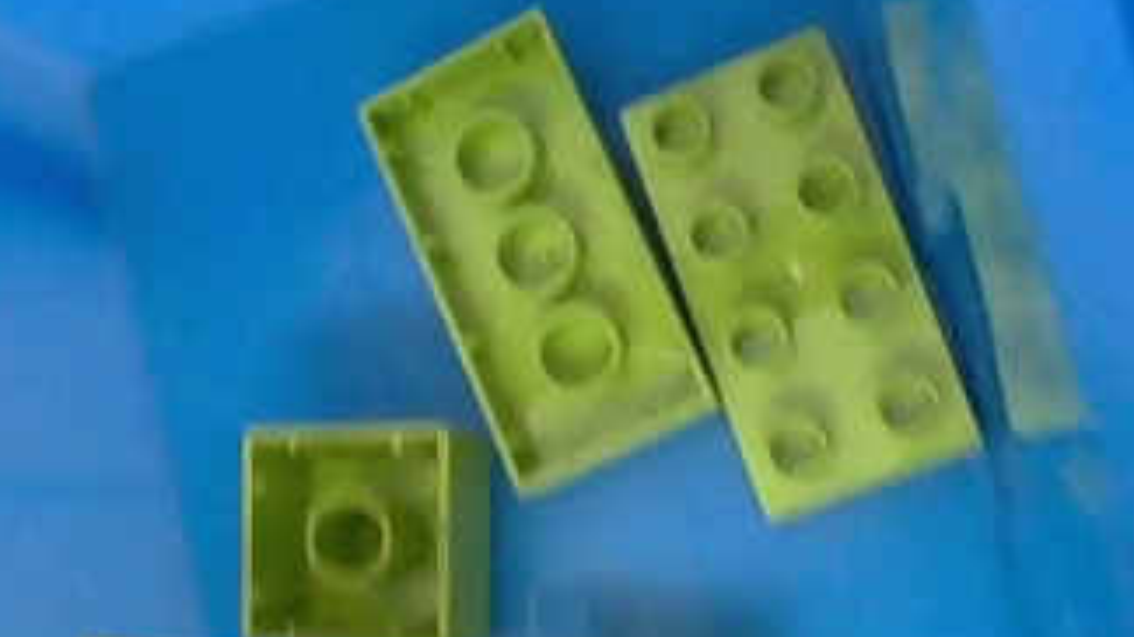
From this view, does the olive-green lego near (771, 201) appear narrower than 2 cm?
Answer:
no
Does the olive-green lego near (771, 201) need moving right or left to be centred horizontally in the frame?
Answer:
left
